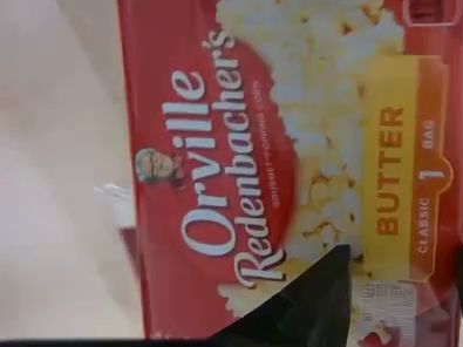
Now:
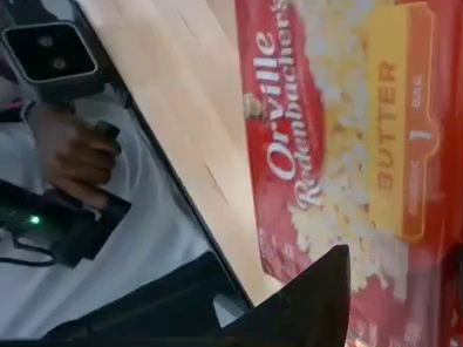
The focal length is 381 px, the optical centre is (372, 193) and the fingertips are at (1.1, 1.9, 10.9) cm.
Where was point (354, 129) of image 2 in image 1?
[344, 177]
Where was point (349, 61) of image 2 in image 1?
[340, 106]
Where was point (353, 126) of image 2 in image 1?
[342, 173]
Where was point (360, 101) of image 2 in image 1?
[353, 147]
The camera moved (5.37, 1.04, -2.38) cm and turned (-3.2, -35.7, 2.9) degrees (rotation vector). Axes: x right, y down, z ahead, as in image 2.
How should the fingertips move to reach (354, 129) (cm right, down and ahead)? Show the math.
Match in image 1: (344, 177)
Lens distortion: small
Corrected for the turn = (344, 177) rotated by (3.2, 35.7, -2.9) degrees = (604, 145)
Disparity in x = 604 - 354 = 250 px
Pixels from centre = 604 - 372 = 232 px
Depth = (focal length × move right - pixels from centre × move ahead) / disparity = (381 × 5.37 - 232 × (-2.38)) / 250 = (2045.97 - (-552.16)) / 250 = 2598.13 / 250 = 10.4 cm
Right of the camera = (x - centre x) × depth / focal length = (354 - 372) × 10.4 / 381 = -0.5 cm
Down from the camera = (y - centre y) × depth / focal length = (129 - 193) × 10.4 / 381 = -1.7 cm
From the fingertips = (right, down, depth) - fingertips = (-0.5, -1.7, 10.4) - (1.1, 1.9, 10.9) = (-1.6, -3.6, -0.5) cm
Would closing now pinch that exact spot? no
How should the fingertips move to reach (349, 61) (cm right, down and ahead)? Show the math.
Match in image 1: (340, 106)
Lens distortion: small
Corrected for the turn = (340, 106) rotated by (3.2, 35.7, -2.9) degrees = (595, 62)
Disparity in x = 595 - 349 = 246 px
Pixels from centre = 595 - 372 = 223 px
Depth = (focal length × move right - pixels from centre × move ahead) / disparity = (381 × 5.37 - 223 × (-2.38)) / 246 = (2045.97 - (-530.74)) / 246 = 2576.71 / 246 = 10.5 cm
Right of the camera = (x - centre x) × depth / focal length = (349 - 372) × 10.5 / 381 = -0.6 cm
Down from the camera = (y - centre y) × depth / focal length = (61 - 193) × 10.5 / 381 = -3.6 cm
From the fingertips = (right, down, depth) - fingertips = (-0.6, -3.6, 10.5) - (1.1, 1.9, 10.9) = (-1.7, -5.5, -0.4) cm
Would closing now pinch that exact spot? no
